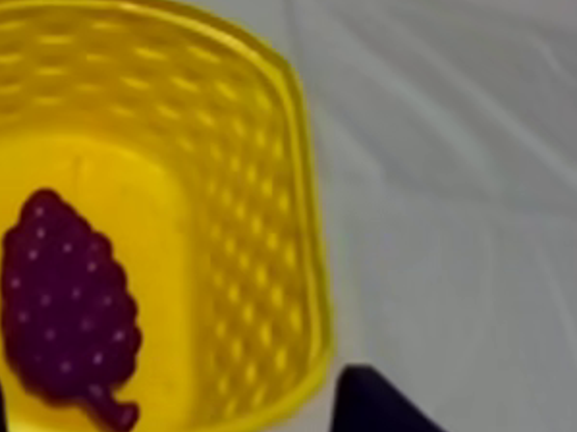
- Let me know the depth of the yellow basket @ (x=274, y=211). In centimetres, please.
= 34.7
- I need to know: is point (x=290, y=189) nearer the camera than point (x=485, y=382) is?
= Yes
- How far away from the viewer does point (x=230, y=43) sit? In centimetres, please.
= 35.9
- From the camera, how far is point (x=410, y=297)? In centimetres, please.
= 44.0
